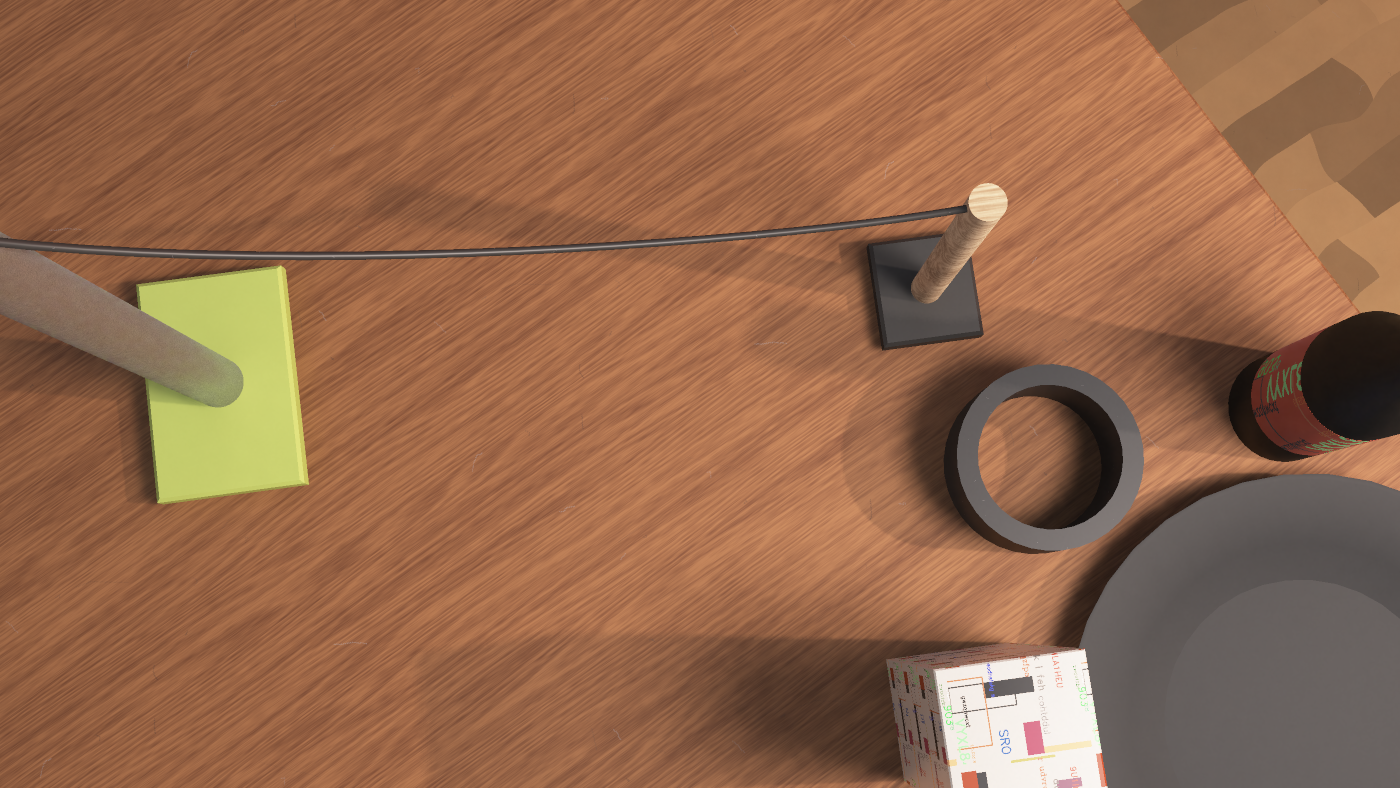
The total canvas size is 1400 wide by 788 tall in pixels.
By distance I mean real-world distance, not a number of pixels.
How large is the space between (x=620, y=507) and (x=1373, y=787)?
43.1 centimetres

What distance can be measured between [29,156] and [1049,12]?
0.581m

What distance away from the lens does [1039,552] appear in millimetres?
931

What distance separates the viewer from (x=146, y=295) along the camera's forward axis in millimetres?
952

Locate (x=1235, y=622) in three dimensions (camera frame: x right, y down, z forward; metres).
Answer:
(0.290, 0.124, 0.942)

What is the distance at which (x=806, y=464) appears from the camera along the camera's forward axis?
3.141 feet

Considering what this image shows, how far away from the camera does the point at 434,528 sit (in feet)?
3.123

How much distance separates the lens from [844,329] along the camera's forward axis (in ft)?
3.173

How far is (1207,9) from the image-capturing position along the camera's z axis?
1.957 m

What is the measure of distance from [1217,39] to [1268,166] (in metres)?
0.155

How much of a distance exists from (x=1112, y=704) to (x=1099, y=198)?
0.280 meters

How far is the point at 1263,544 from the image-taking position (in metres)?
0.940

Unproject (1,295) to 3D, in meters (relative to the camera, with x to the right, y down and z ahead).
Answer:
(-0.252, -0.036, 0.629)

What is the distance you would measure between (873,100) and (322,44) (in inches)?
12.34

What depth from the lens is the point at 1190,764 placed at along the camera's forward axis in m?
0.932

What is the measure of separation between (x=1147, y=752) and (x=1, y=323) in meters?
0.668

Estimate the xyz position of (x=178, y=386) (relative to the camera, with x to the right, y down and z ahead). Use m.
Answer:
(-0.258, -0.004, 0.861)

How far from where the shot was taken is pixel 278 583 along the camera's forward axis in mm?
947
